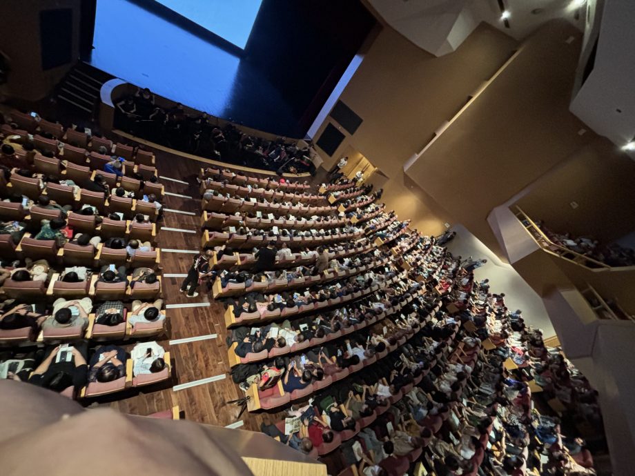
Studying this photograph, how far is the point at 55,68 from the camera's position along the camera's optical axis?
5754mm

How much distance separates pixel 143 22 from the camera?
11352mm

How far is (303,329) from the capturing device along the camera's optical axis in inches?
181

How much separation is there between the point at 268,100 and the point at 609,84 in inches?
425

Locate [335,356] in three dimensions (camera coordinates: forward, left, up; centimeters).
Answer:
(458, -30, -197)

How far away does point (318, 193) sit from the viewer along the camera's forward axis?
9438mm

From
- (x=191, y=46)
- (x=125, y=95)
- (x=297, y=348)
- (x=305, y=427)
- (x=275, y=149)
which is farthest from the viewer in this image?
(x=191, y=46)

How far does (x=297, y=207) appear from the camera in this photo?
7117 millimetres

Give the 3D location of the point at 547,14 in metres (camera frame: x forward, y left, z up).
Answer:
(6.55, -5.47, 5.33)

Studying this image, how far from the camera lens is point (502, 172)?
26.7 feet

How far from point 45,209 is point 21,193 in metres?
0.63

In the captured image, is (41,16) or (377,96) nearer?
(41,16)

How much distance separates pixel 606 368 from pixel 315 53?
12.7 m

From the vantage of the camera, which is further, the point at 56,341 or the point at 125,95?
the point at 125,95

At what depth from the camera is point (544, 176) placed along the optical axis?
7.56 metres

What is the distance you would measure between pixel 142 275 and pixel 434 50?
378 inches

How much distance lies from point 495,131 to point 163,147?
9132 mm

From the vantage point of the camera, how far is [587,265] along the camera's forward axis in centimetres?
621

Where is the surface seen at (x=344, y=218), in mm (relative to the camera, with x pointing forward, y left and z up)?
(8711, -840, 622)

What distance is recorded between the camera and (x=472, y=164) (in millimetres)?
8594

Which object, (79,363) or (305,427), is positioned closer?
(79,363)

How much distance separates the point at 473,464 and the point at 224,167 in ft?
26.7

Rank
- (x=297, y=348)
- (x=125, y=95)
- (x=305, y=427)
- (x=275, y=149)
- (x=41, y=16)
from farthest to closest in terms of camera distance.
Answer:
(x=275, y=149)
(x=125, y=95)
(x=41, y=16)
(x=297, y=348)
(x=305, y=427)
